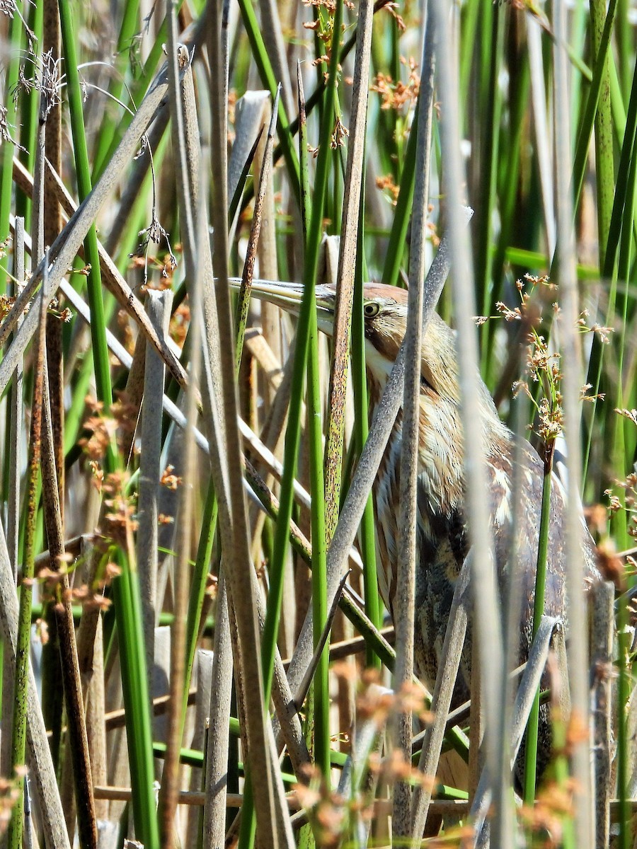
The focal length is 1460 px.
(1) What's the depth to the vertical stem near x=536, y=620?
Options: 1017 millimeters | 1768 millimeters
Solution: 1017 millimeters
